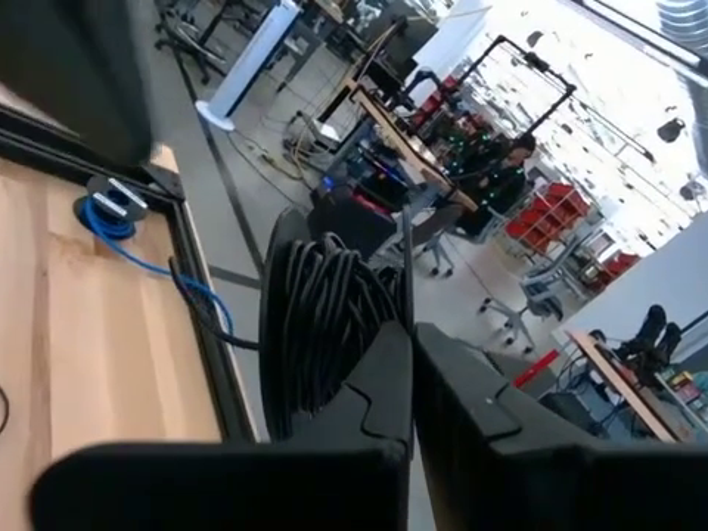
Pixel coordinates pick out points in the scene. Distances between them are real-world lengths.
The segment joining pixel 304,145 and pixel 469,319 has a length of 192 centimetres.
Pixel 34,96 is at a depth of 13 centimetres.
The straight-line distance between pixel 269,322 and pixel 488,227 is 368 centimetres.
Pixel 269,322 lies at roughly 13 centimetres from the camera.
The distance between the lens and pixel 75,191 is 53 centimetres.
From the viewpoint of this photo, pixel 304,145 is 373 centimetres away.
